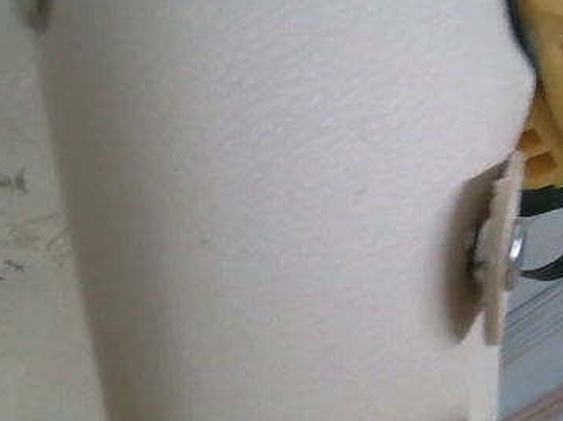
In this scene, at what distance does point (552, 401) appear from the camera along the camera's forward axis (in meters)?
0.72

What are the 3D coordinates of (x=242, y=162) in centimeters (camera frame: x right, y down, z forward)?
(-0.3, -0.4, 5.3)

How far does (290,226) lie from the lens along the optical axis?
5.7 centimetres

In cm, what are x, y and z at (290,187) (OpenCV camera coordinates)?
(0.1, -0.2, 5.6)

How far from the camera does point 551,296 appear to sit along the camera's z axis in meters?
0.70

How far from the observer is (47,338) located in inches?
14.51

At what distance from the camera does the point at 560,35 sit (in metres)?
0.09

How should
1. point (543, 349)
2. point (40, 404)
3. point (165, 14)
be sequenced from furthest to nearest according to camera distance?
point (543, 349) > point (40, 404) > point (165, 14)

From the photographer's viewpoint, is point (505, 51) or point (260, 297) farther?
point (505, 51)

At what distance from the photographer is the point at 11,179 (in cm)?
43.5

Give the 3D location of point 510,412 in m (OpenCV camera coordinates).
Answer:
(0.284, 0.251, 0.747)

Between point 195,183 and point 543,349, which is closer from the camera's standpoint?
point 195,183

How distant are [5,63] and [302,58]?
1.741 feet

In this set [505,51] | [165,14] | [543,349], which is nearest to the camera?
[165,14]

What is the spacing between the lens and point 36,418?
0.33 metres

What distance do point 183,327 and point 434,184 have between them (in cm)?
3.4

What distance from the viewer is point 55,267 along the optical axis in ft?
1.35

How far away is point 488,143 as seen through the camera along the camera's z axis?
0.259 ft

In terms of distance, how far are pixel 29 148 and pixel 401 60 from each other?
0.45m

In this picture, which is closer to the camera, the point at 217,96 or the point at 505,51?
the point at 217,96
